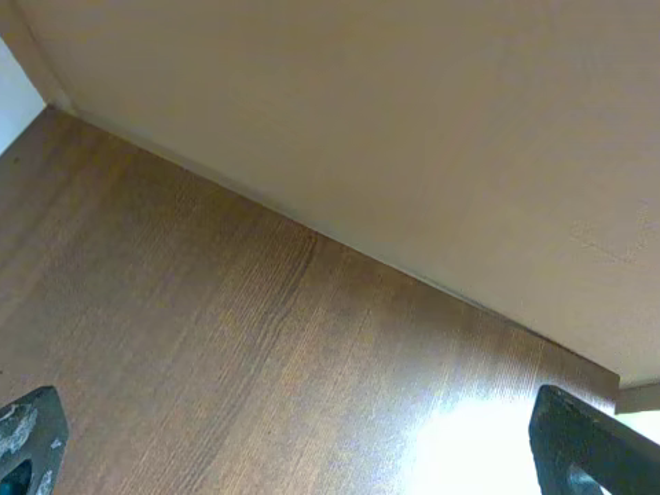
62 cm — is pixel (x=484, y=79) closer than that to the camera?
Yes

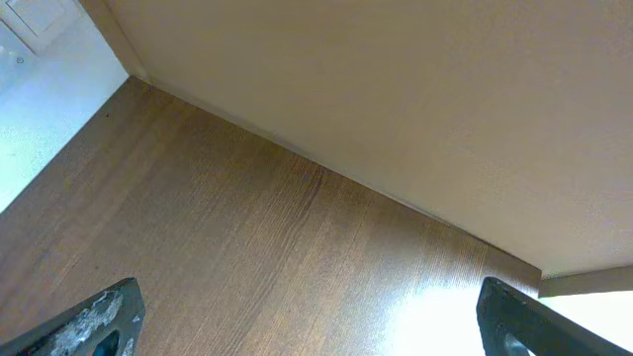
40 cm — is pixel (x=496, y=94) closer than that to the camera?
Yes

